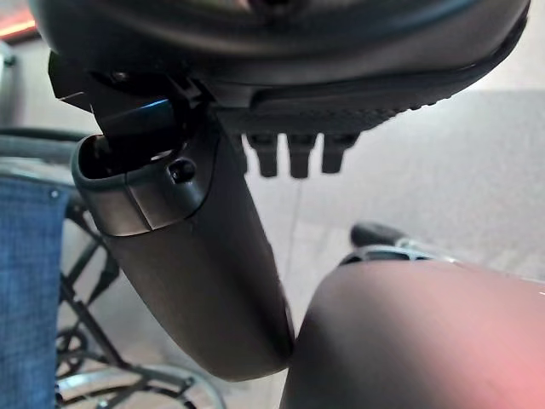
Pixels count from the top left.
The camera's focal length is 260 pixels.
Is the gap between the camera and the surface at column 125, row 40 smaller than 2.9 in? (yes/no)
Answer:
Yes.
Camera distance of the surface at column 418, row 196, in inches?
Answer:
Looks like 21.8 in.
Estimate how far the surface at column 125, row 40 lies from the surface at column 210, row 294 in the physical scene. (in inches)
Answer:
Approximately 2.0 in.
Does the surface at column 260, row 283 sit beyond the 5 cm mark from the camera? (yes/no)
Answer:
Yes.
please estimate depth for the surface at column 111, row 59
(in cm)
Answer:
Estimated at 4.0 cm.
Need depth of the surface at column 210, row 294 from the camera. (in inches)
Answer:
It's 2.4 in away.
